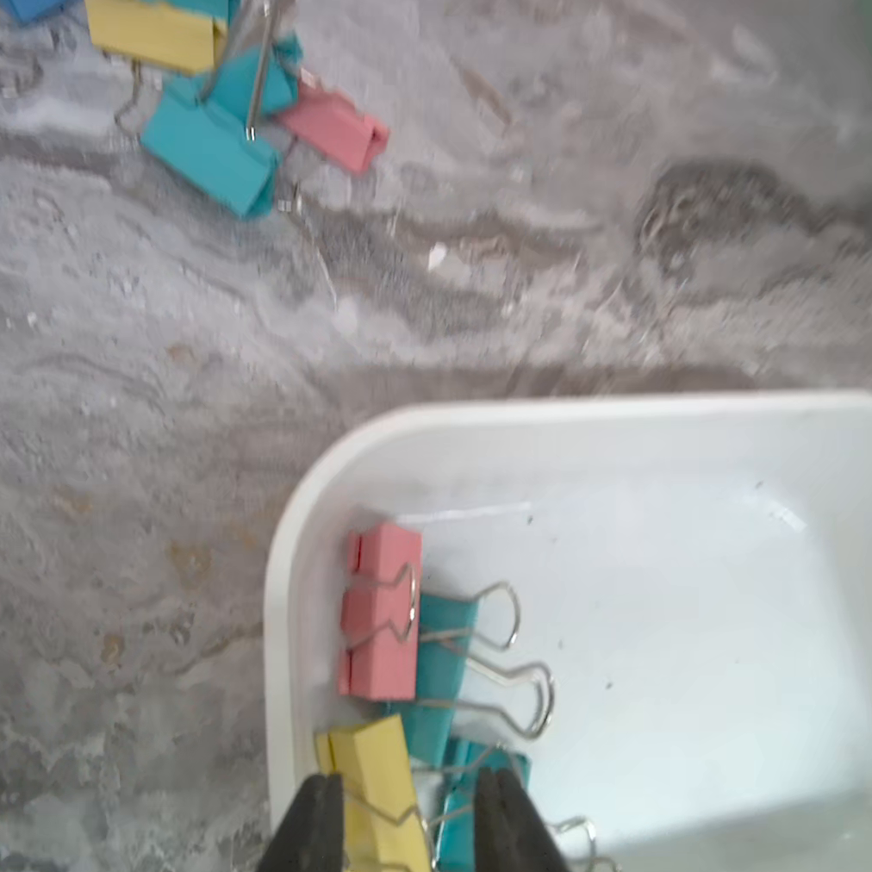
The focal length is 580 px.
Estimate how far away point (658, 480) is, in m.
0.234
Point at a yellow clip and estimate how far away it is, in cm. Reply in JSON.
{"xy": [378, 827], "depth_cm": 15.9}
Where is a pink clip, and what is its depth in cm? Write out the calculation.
Pixel: (383, 614)
Endpoints: (341, 609), (420, 614)
Apparent size = sqrt((420 - 341)^2 + (614 - 609)^2) = 79 px
Real size ≈ 2.4 cm
Depth = focal length * real size / apparent size = 580 * 2.4 / 79 = 17.6 cm
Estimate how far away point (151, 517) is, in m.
0.195
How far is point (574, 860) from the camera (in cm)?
19.3
